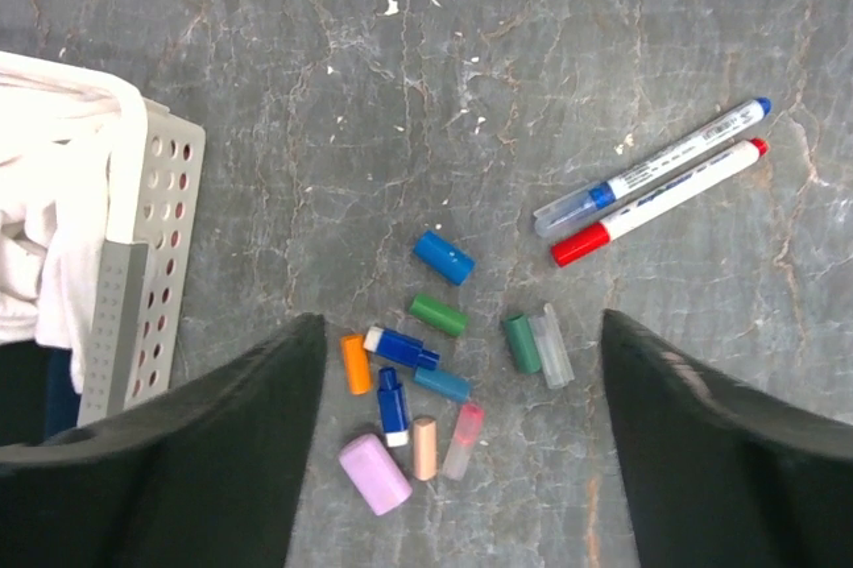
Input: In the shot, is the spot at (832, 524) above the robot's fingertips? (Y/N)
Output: N
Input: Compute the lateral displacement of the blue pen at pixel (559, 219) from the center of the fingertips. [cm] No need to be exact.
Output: 5 centimeters right
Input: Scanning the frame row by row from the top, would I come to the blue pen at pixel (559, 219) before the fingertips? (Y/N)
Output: Y
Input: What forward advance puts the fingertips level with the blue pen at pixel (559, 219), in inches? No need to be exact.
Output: 5 inches
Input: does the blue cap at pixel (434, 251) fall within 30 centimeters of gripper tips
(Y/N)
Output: Y
